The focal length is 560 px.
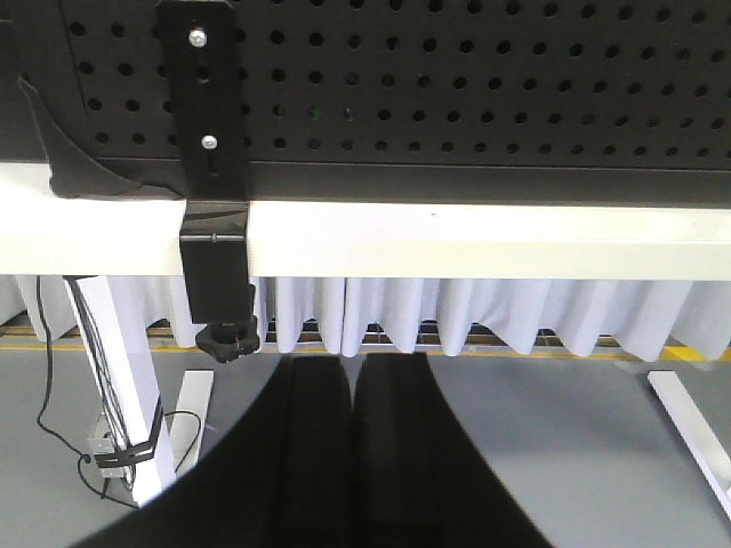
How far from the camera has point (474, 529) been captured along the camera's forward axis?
0.212 feet

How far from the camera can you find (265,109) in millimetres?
252

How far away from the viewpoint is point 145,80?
9.49 inches

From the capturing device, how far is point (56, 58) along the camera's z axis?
0.764 feet

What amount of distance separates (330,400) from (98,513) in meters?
1.113

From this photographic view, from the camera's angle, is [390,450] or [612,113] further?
[612,113]

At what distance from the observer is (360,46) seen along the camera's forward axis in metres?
0.237

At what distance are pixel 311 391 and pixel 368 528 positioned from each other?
0.031 metres

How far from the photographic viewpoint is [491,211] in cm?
28.8

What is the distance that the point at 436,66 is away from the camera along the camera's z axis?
0.244 m

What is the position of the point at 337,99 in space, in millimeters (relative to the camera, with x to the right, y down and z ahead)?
(-6, -66, 251)

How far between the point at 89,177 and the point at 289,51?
0.113 meters

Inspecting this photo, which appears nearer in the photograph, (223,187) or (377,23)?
(377,23)

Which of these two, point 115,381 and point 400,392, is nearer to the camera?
point 400,392

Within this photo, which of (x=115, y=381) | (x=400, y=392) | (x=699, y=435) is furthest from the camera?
(x=699, y=435)

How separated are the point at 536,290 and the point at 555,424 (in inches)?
11.50

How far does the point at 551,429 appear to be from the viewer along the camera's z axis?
1210 mm

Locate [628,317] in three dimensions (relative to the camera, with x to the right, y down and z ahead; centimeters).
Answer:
(65.6, 16.5, 134.0)

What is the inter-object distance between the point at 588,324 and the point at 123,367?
1023 millimetres

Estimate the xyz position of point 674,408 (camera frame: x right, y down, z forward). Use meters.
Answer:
(0.713, 0.353, 1.250)

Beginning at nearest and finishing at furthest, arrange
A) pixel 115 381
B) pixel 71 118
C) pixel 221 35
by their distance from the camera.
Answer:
pixel 221 35, pixel 71 118, pixel 115 381

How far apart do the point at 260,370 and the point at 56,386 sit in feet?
1.430

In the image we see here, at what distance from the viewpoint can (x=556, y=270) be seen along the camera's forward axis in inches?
11.17
